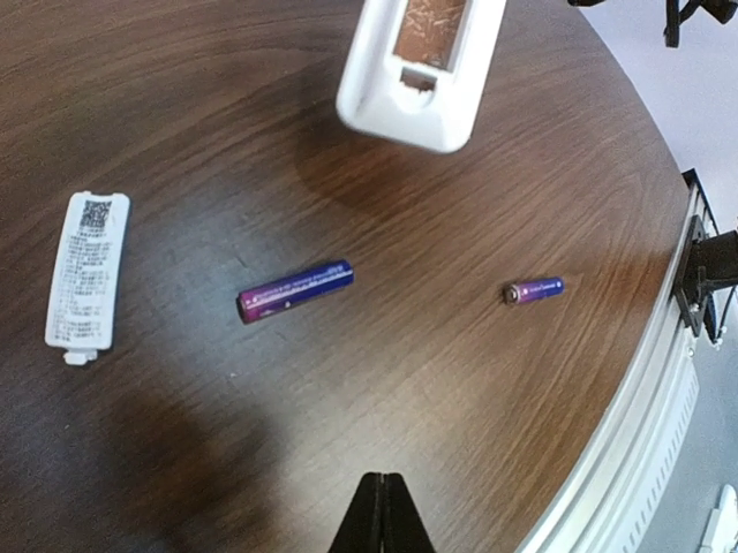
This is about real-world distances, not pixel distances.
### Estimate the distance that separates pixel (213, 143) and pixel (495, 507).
It's about 20.8 centimeters.

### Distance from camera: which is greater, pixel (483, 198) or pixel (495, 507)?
That would be pixel (483, 198).

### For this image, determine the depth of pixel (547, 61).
About 29.2 centimeters from the camera.

